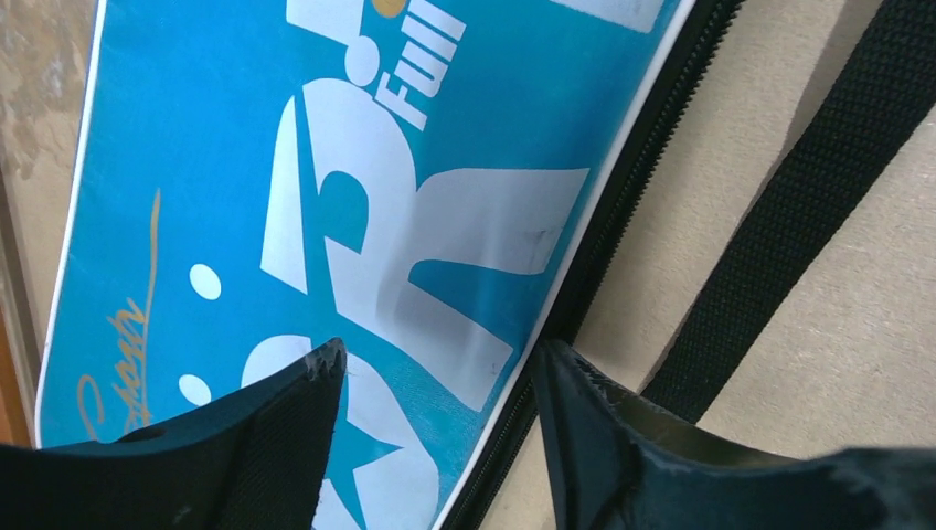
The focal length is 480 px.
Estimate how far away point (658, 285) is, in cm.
13.9
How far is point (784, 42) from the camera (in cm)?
11.1
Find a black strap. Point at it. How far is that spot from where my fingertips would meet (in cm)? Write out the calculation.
Where the fingertips would meet: pixel (450, 350), depth ≈ 14.8 cm
Black strap: pixel (875, 107), depth ≈ 10.7 cm
Forward = object depth - fingertip depth = 10.7 - 14.8 = -4.1 cm
Right of the fingertips ≈ 9.9 cm
Down from the fingertips ≈ -6.2 cm
Distance = sqrt(forward^2 + right^2 + down^2) = sqrt((-4.1)^2 + 9.9^2 + (-6.2)^2) = 12.4 cm
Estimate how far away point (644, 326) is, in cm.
14.4
